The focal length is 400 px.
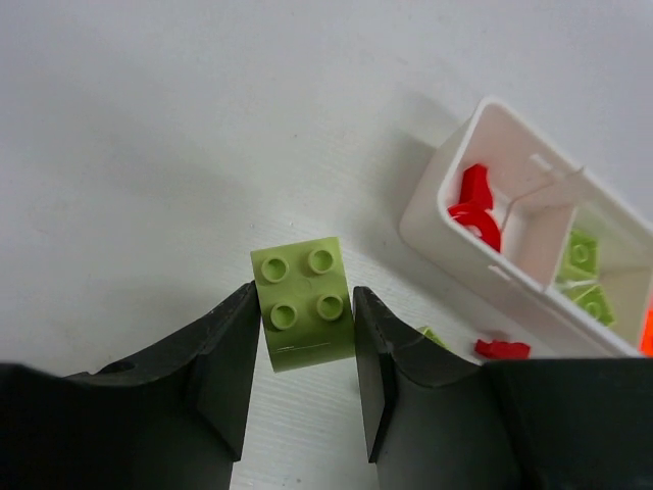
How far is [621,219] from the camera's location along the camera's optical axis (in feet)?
0.908

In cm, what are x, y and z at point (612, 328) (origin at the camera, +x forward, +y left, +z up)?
(30.0, -21.6, -5.9)

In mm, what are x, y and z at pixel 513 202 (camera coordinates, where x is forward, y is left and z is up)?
(311, -145, 38)

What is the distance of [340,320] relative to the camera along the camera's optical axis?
5.52 inches

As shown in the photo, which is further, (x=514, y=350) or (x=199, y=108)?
(x=514, y=350)

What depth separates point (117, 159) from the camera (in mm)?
220

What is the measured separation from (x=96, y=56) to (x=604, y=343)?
349mm

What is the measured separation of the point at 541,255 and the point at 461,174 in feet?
0.270

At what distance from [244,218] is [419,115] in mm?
159

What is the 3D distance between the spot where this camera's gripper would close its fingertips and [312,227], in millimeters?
109

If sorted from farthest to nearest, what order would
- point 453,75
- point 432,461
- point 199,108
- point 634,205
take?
point 634,205, point 453,75, point 199,108, point 432,461

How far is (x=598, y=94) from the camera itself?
389 mm

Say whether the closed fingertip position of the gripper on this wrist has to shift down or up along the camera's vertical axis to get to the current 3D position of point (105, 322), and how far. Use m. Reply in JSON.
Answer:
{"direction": "down", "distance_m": 0.020}

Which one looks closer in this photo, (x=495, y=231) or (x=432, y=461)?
(x=432, y=461)

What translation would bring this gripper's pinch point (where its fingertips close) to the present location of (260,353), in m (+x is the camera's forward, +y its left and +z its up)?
(0.078, 0.033, -0.042)

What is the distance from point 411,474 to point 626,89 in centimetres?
49.5

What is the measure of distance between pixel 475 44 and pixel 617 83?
180mm

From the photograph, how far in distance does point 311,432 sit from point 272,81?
0.221 meters

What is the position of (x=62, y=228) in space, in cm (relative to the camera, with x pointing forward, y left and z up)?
(20.4, 13.7, 1.2)

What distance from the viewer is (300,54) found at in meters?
0.275

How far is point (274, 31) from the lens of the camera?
0.272m

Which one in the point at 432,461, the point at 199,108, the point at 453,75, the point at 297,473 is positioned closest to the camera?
the point at 432,461

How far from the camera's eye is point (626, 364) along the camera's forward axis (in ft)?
0.110

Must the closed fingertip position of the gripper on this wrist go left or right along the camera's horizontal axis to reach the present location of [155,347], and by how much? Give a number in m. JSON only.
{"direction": "left", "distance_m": 0.033}

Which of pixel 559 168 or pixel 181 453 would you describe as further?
pixel 559 168

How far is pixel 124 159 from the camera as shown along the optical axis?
8.71 inches

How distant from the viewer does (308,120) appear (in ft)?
0.877
